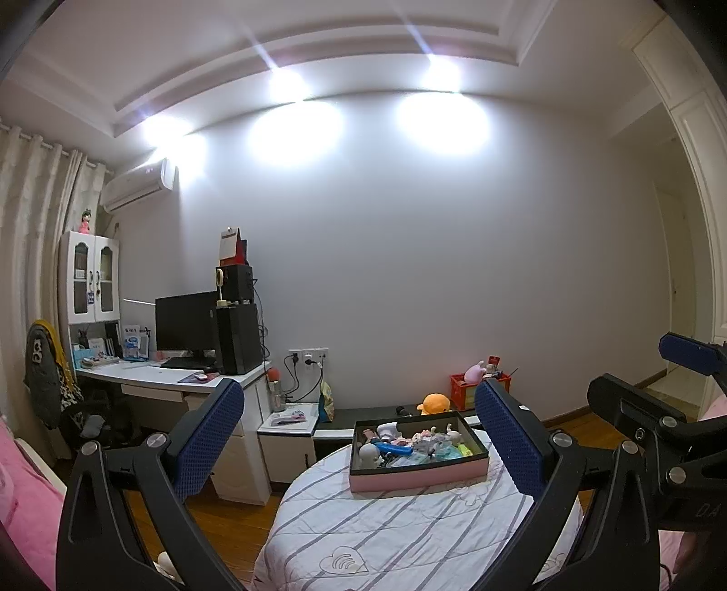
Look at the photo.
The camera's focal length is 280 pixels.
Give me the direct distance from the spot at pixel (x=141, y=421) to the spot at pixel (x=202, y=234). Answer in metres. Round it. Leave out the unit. 1.7
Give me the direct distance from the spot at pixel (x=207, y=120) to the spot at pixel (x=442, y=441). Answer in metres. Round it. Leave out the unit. 2.5
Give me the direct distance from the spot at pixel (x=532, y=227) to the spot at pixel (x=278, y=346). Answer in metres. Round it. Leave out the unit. 1.8
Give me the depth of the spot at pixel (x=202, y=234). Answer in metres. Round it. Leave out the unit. 1.7
